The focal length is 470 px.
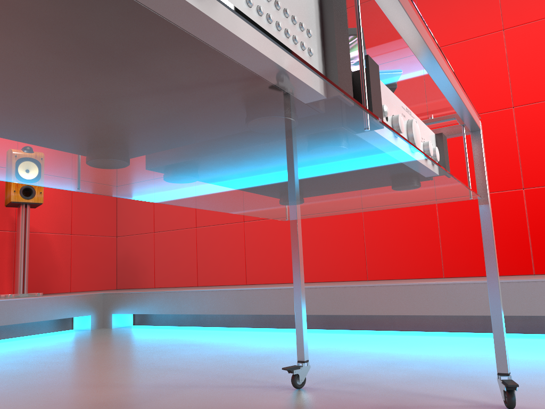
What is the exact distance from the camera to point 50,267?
12.9ft

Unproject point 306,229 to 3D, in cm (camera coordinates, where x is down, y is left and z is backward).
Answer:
(19, -25, -349)

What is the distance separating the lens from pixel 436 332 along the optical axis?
2349 mm

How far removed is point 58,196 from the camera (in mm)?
4076

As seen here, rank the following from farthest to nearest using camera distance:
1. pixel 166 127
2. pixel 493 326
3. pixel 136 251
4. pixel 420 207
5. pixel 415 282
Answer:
pixel 136 251 → pixel 420 207 → pixel 415 282 → pixel 493 326 → pixel 166 127

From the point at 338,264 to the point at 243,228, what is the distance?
34.1 inches

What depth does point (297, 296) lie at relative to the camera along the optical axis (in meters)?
1.38

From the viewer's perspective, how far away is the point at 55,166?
0.61 m

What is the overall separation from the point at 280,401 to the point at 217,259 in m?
2.73

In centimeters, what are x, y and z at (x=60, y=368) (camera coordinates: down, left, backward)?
(64, 83, -185)

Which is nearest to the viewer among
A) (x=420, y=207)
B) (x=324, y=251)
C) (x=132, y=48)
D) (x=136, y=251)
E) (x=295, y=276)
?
(x=132, y=48)

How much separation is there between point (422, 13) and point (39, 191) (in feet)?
9.56

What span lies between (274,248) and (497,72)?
1929 millimetres

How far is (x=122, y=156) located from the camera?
58 cm

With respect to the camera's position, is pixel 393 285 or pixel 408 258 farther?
pixel 408 258

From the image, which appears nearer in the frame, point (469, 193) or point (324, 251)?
point (469, 193)

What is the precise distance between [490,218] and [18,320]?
278cm

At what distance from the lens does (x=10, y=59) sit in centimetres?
32

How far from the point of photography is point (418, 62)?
0.84 m

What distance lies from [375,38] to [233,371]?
48.9 inches

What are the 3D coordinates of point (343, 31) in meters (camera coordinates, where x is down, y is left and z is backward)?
(-0.18, -0.07, -0.49)

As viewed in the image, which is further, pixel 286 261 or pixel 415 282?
pixel 286 261

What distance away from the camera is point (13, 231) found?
3702mm
